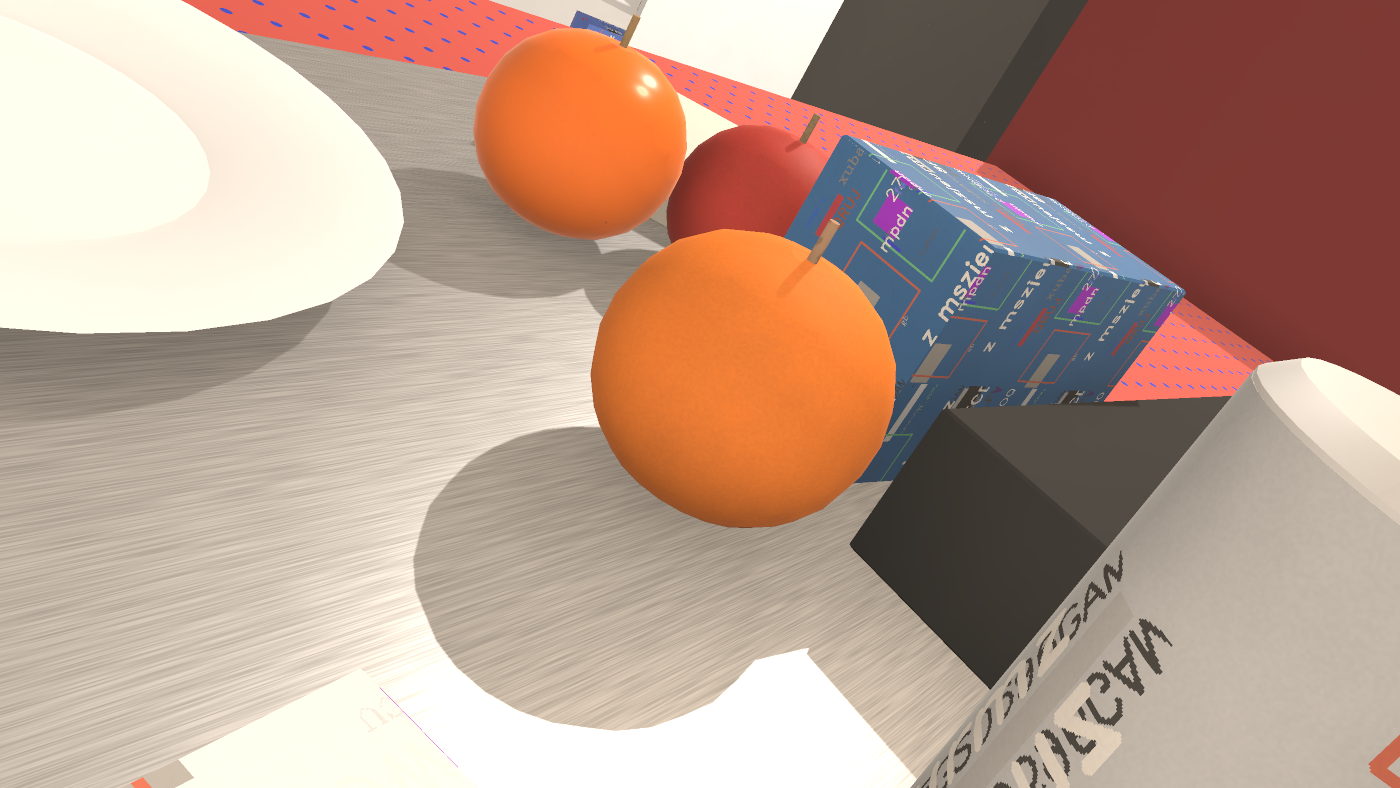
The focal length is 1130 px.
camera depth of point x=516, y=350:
29 centimetres.
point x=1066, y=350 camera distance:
35 centimetres.
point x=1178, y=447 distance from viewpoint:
34 centimetres.
